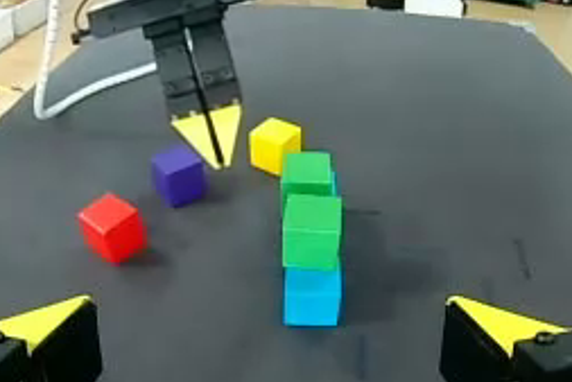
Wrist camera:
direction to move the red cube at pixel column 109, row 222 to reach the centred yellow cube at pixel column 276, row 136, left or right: right
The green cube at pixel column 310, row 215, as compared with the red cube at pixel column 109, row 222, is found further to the right in the image.
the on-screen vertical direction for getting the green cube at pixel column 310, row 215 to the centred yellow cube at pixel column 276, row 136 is up
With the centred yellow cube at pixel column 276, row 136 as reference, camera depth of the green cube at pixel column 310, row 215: closer.
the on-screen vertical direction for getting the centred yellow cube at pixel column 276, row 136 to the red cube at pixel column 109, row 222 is down
